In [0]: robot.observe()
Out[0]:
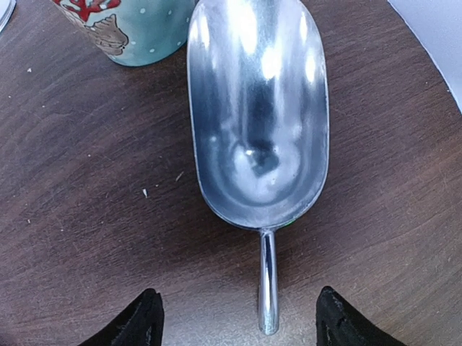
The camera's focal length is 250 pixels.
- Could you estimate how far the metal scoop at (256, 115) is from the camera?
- 101 millimeters.
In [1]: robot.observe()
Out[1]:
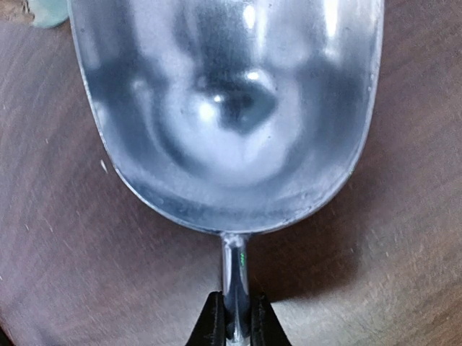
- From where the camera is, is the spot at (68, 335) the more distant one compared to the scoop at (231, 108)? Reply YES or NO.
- YES.
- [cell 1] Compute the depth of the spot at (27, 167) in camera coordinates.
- 121 millimeters.
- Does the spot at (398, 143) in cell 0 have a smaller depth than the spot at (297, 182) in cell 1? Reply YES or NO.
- NO.
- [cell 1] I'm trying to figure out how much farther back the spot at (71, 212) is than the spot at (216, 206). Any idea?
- 39 millimeters.
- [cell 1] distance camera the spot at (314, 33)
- 62 millimeters.
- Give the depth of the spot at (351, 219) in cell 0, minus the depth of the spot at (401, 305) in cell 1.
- 54 millimeters.
